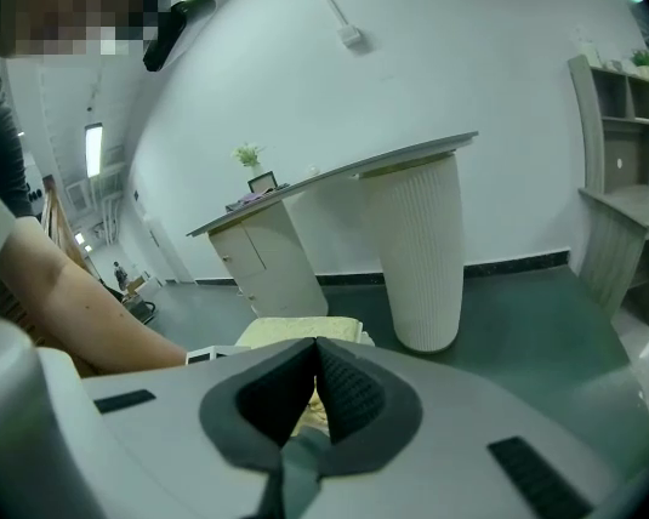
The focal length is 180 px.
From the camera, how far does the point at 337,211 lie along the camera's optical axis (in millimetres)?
1016

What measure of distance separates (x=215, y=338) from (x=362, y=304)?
1128 mm

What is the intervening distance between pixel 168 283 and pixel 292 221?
13.458ft

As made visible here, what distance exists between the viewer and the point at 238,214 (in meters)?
0.55

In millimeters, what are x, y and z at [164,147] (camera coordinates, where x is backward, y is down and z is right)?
(-1269, -1120, -1611)

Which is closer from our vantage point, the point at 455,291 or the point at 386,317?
the point at 455,291

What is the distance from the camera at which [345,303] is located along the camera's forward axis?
1.12 meters

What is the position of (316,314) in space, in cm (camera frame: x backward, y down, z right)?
(-95.6, 29.5, -4.4)

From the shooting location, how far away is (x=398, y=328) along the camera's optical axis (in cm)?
70.9

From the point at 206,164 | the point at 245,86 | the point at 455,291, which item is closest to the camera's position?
the point at 455,291

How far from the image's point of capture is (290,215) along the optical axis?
1.15 m

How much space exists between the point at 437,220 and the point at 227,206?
0.78 meters

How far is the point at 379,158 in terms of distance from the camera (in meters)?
0.32

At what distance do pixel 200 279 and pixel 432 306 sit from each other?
110.48 inches

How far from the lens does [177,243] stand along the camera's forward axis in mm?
2106

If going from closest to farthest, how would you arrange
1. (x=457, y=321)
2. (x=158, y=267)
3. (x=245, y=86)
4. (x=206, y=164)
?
(x=457, y=321) → (x=245, y=86) → (x=206, y=164) → (x=158, y=267)

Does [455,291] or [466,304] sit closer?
[455,291]

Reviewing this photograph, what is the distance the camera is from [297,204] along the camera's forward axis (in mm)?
1091

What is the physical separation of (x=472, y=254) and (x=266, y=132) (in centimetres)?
134.4

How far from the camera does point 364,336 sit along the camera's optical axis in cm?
44.6

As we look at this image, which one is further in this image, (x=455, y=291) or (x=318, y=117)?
(x=318, y=117)

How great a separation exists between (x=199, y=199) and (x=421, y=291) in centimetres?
182.8

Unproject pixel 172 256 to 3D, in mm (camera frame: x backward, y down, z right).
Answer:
(-2453, -23, -2476)
